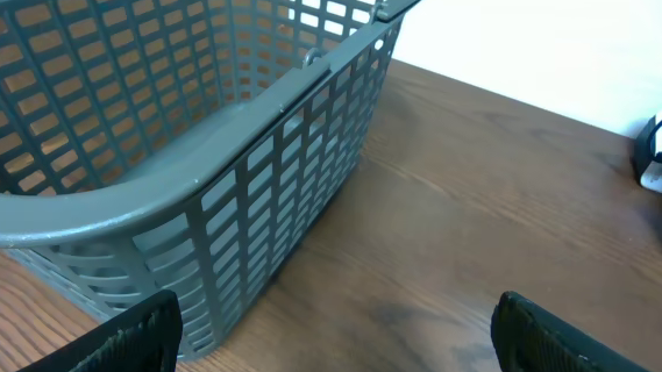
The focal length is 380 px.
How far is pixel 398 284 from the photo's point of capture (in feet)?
1.432

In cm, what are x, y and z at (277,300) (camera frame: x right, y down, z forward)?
(-5.8, 12.4, 41.1)

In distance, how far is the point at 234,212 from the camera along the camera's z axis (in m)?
0.230

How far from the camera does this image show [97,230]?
128mm

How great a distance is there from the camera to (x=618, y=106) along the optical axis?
2.193 ft

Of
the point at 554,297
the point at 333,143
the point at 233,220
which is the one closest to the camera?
the point at 233,220

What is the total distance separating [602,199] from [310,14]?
506 millimetres

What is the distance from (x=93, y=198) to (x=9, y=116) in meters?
0.285

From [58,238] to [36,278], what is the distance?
365mm

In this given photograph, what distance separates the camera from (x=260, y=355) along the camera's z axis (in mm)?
370

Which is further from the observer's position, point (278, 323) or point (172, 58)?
point (172, 58)

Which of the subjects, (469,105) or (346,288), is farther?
(469,105)

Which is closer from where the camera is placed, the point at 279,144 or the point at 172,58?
the point at 279,144

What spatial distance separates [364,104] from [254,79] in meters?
0.247

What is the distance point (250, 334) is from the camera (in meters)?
0.384

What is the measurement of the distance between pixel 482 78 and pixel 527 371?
0.783 m

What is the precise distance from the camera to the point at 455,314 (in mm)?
417

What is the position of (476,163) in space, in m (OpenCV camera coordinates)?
(0.232, -0.036, 0.600)

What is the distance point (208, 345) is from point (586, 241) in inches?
19.24

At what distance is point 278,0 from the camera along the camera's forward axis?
0.483m

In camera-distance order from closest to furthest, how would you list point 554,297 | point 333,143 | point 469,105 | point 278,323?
1. point 333,143
2. point 278,323
3. point 554,297
4. point 469,105

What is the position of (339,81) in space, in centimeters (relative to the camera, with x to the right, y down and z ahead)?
(0.6, -7.7, 27.8)

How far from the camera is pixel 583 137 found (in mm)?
674
